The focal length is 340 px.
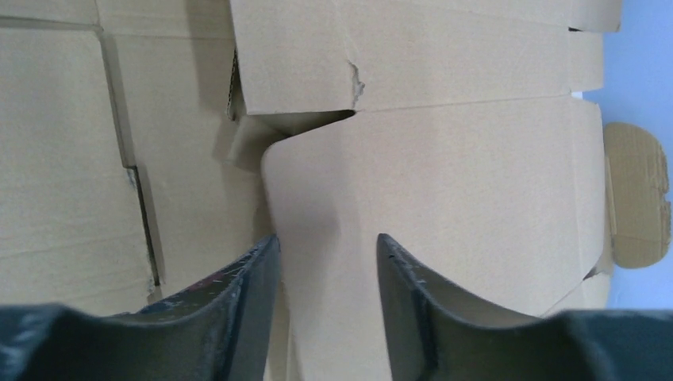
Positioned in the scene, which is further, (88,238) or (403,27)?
(403,27)

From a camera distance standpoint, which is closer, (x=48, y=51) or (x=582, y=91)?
(x=48, y=51)

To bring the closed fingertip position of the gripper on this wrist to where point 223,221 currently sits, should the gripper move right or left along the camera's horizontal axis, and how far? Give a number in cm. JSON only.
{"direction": "left", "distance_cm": 5.2}

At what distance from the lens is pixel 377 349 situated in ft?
0.697

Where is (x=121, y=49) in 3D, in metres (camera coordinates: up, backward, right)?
(0.062, -0.146, -0.093)

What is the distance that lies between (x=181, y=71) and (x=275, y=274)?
103 millimetres

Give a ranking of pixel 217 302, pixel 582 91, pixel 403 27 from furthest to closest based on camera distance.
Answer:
pixel 582 91
pixel 403 27
pixel 217 302

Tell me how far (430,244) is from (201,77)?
170 mm

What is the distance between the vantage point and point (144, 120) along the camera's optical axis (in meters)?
0.152

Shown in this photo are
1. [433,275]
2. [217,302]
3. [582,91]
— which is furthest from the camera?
[582,91]

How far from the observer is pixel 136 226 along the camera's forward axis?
15.0cm

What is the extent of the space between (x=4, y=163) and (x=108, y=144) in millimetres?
36

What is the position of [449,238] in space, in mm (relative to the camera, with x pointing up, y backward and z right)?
(-32, -239, 79)

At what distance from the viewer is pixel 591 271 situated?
0.338 m

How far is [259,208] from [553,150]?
0.852ft

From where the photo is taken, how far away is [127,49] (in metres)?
0.147

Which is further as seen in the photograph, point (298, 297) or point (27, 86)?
point (298, 297)

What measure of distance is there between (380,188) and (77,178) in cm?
15.0

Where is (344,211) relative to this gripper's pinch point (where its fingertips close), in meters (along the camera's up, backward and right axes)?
(0.010, -0.046, 0.008)

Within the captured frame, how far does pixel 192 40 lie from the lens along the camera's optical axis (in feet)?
0.521

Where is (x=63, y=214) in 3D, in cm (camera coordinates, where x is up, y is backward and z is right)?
(-0.9, -14.1, -11.3)

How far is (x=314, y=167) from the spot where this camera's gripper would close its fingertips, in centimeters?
4.6

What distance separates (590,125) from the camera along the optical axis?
0.330 meters

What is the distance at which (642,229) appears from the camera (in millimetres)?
392

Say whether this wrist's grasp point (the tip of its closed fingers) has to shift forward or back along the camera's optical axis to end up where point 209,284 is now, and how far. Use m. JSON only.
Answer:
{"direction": "back", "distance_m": 0.059}

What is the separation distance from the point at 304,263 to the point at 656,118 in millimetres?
436

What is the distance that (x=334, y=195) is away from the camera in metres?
0.190
